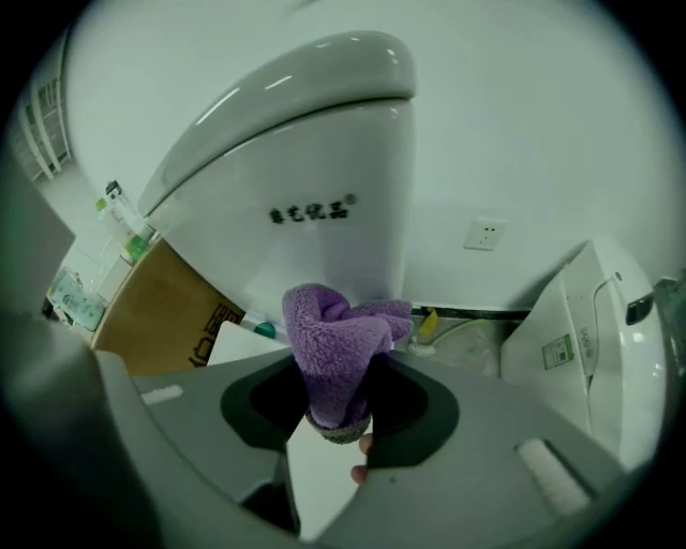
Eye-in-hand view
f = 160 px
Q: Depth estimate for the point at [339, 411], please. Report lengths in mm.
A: 74
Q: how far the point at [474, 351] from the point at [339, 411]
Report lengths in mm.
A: 732
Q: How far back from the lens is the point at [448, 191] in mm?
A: 260
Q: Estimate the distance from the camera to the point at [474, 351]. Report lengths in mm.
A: 508
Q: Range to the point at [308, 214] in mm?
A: 96
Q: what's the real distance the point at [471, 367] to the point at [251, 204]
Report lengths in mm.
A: 803
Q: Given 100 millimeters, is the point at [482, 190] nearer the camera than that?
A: No.
